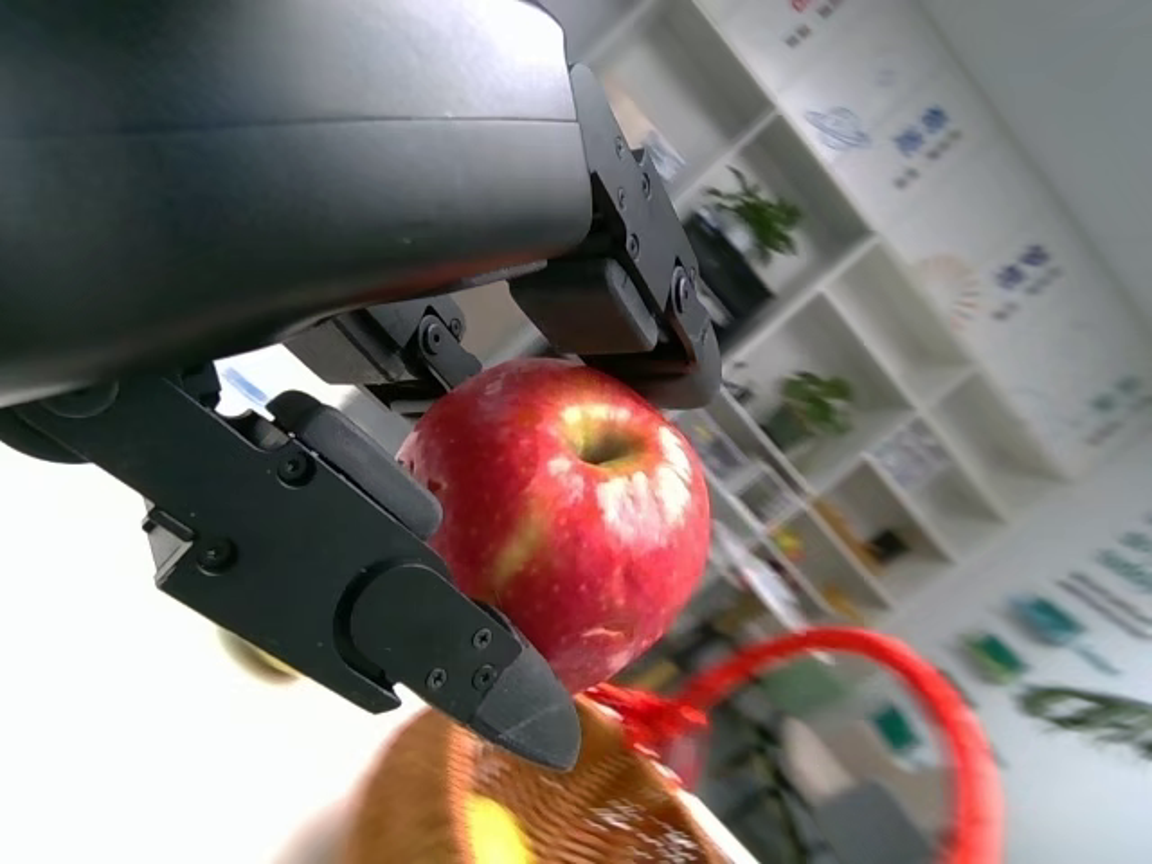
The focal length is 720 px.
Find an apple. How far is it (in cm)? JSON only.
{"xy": [569, 486], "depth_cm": 12.2}
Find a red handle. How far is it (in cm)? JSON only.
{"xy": [654, 719], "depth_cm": 33.5}
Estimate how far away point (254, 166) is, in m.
0.061
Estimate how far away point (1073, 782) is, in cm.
244.8
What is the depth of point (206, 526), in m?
0.078
